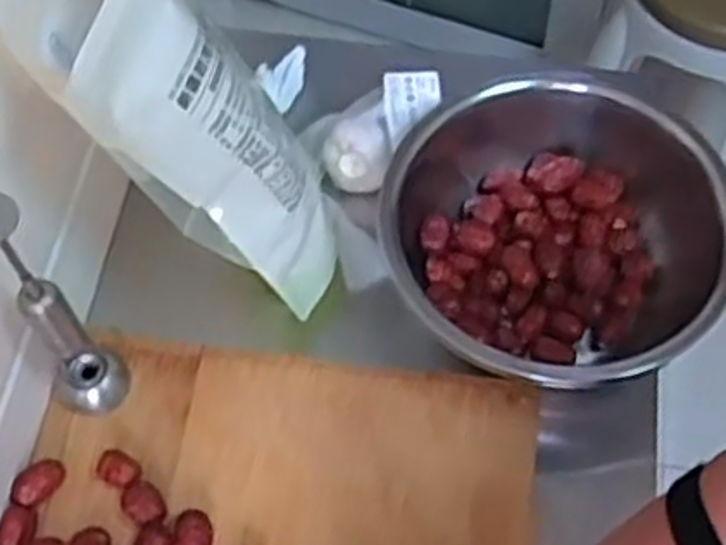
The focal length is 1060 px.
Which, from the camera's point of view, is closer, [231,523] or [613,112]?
[231,523]

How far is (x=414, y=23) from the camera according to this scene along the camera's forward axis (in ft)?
6.24

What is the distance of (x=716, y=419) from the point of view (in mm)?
1477

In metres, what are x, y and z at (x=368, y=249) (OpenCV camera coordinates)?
(0.004, -0.017, 0.776)

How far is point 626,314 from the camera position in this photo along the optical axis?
72.4cm

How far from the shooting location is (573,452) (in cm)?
76.1

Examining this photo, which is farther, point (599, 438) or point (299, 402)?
point (599, 438)

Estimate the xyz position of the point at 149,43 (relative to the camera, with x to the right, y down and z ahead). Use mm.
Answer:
(-112, -120, 568)

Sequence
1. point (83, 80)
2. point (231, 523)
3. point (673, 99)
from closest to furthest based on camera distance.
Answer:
point (83, 80) < point (231, 523) < point (673, 99)

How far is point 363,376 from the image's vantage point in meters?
0.69

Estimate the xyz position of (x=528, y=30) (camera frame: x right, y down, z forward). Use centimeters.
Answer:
(28.6, -41.8, 183.1)

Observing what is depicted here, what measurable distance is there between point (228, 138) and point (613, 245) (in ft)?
0.98

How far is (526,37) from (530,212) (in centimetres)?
116.9

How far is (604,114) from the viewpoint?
744 mm

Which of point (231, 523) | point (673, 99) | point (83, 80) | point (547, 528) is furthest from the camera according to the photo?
point (673, 99)

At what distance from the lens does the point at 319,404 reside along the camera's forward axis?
67.9cm

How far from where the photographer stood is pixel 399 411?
0.68 meters

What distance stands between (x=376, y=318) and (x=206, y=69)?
25.0 centimetres

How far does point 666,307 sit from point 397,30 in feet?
4.16

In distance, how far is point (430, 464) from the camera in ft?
2.17

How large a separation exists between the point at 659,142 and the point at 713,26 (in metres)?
0.69

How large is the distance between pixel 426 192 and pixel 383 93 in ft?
0.28
